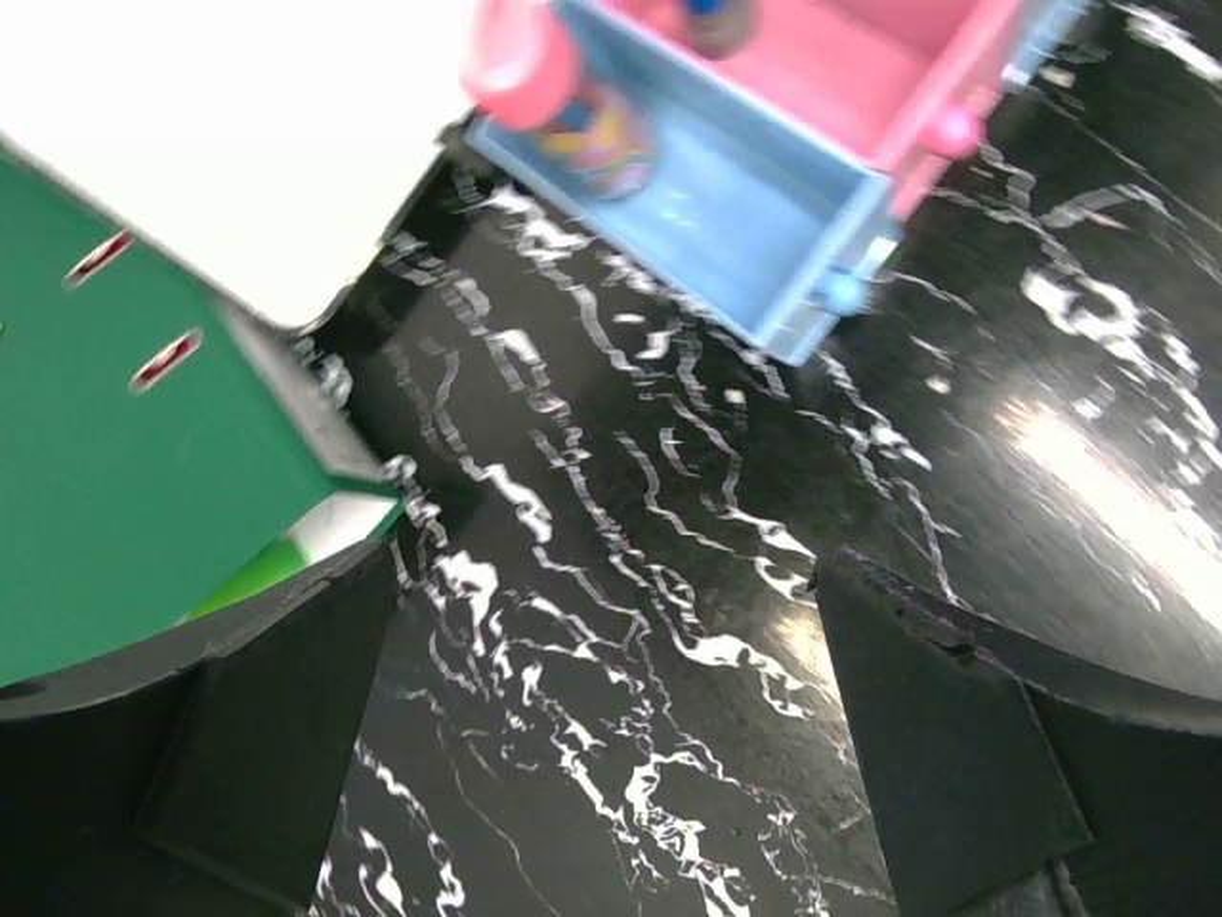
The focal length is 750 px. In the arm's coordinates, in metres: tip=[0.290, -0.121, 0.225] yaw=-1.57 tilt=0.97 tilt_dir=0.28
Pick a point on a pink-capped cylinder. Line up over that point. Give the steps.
Pink-capped cylinder: pixel (527, 77)
Where the gripper would land: (776, 532)
Error right in the image ≈ -0.066 m
Error up in the image ≈ 0.161 m
Image right, in the arm's axes = (cos(yaw), sin(yaw)) = (cos(-1.57), sin(-1.57)) = (0.001, -1.000)
Image up, in the arm's axes = (-sin(yaw), cos(yaw)) = (1.000, 0.001)
Move = error right × image right + error up × image up = -0.066 × (0.001, -1.000) + 0.161 × (1.000, 0.001) = (0.161, 0.066) m
Goal = tip + move = (0.290, -0.121) + (0.161, 0.066) = (0.451, -0.055) m
Distance to move = √(0.161² + 0.066²) = 0.174 m
Lined up before the move (within 0.02 m)? 0.174 ≥ 0.02, so no
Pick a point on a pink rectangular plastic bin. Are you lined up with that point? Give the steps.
Pink rectangular plastic bin: pixel (892, 77)
Where the gripper would land: (776, 532)
Error right in the image ≈ 0.053 m
Error up in the image ≈ 0.203 m
Image right, in the arm's axes = (cos(yaw), sin(yaw)) = (cos(-1.57), sin(-1.57)) = (0.001, -1.000)
Image up, in the arm's axes = (-sin(yaw), cos(yaw)) = (1.000, 0.001)
Move = error right × image right + error up × image up = 0.053 × (0.001, -1.000) + 0.203 × (1.000, 0.001) = (0.203, -0.053) m
Goal = tip + move = (0.290, -0.121) + (0.203, -0.053) = (0.493, -0.174) m
Distance to move = √(0.203² + (-0.053)²) = 0.210 m
Lined up (within 0.02 m)? 0.210 ≥ 0.02, so no
